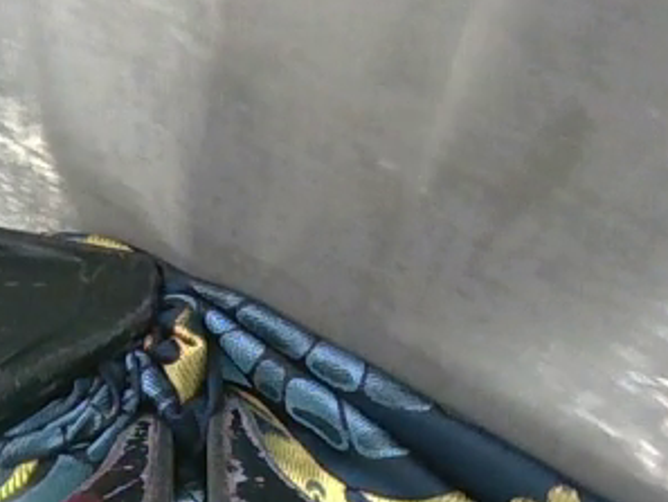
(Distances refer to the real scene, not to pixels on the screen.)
Determine the distance from the spot at pixel <140, 219> to the spot at pixel <516, 194>.
about 2.4 inches

How far back from the lens is the spot at pixel <43, 23>?
about 4.7 inches

The spot at pixel <66, 172> is how far from the camera?
about 5.4 inches

From the camera's viewpoint, is the spot at pixel <655, 61> closer in than the spot at pixel <140, 219>? Return a boolean.
true

depth of the spot at pixel <516, 194>
about 3.9 inches

